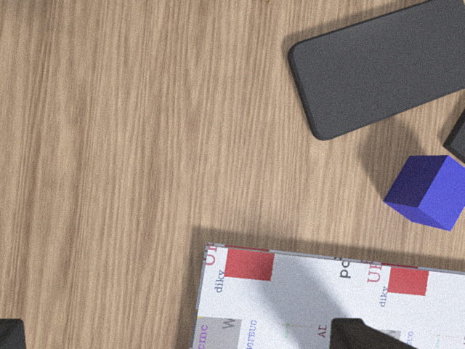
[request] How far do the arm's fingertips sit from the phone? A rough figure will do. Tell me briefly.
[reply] Straight-line range from the fingertips to the phone: 24 cm.
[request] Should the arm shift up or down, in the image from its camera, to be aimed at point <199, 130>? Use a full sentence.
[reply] From the wrist cam's viewpoint, getting the tool on point <199, 130> means going up.
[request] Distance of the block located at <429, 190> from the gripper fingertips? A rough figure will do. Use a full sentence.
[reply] The straight-line distance between the gripper tips and the block located at <429, 190> is 20 cm.
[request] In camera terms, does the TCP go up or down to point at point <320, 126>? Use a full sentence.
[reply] In the wrist camera frame, the gripper points at point <320, 126> by going up.
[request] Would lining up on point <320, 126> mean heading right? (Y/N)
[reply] Y
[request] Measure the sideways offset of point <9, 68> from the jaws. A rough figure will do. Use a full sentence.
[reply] Taken left-right from the claw, point <9, 68> is located 12 cm to the left.
